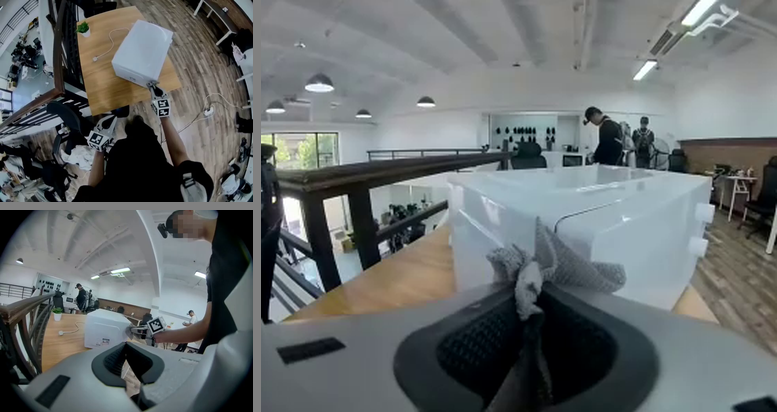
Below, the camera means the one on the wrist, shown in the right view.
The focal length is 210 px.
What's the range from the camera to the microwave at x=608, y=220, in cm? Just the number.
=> 12.4
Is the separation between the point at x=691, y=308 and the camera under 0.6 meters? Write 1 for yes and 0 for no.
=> 1
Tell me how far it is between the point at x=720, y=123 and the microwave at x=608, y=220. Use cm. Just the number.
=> 504.4
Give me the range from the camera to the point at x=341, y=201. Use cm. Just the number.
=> 422.8
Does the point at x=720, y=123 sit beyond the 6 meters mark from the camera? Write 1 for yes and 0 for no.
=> 0
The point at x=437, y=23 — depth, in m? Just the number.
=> 3.376
